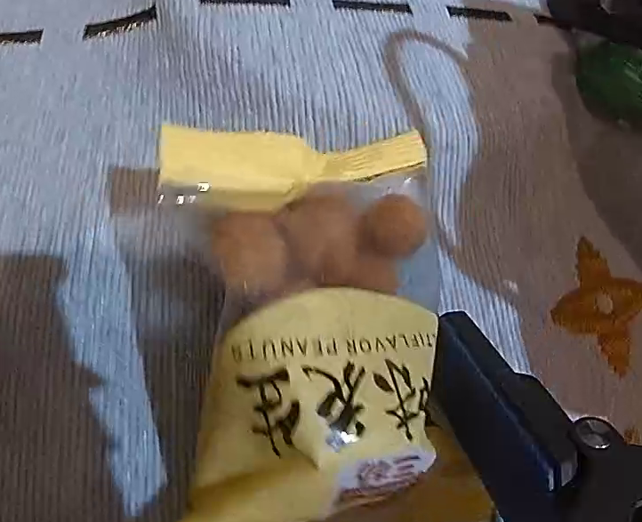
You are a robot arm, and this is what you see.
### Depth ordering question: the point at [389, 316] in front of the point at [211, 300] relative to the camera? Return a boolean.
True

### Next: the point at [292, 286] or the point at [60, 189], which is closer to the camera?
The point at [292, 286]

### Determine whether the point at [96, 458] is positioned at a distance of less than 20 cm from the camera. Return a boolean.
True

